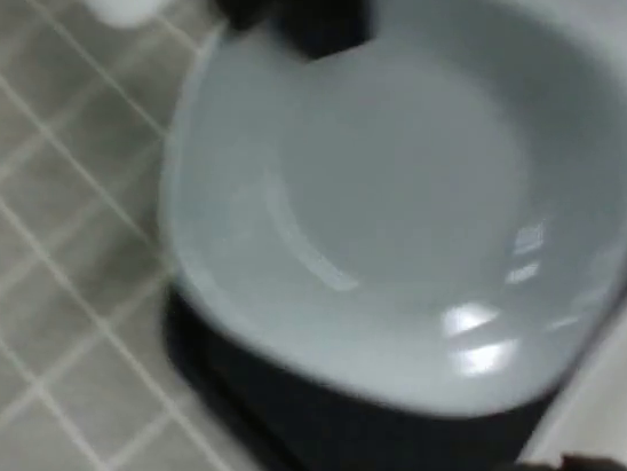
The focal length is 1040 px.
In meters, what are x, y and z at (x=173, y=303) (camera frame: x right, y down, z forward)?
(-0.058, 0.028, 0.429)

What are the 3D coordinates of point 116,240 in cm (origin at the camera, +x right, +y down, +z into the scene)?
(-8.6, 0.2, 45.0)

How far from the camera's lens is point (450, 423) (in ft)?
1.325

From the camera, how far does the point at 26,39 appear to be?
0.493 meters

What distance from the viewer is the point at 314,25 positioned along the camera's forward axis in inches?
11.37

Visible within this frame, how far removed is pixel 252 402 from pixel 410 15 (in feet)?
0.545

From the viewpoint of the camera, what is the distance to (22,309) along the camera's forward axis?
44.6cm

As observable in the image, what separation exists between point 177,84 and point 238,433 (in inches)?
6.43

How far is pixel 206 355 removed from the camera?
426mm

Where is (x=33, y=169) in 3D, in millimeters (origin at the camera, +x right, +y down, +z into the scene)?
(-129, -31, 469)

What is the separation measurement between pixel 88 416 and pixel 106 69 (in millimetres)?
163

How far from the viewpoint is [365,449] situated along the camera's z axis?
405mm

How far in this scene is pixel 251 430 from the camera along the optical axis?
412mm

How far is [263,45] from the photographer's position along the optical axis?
33.2cm

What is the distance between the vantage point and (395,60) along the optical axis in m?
0.352

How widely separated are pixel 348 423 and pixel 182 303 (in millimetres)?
84
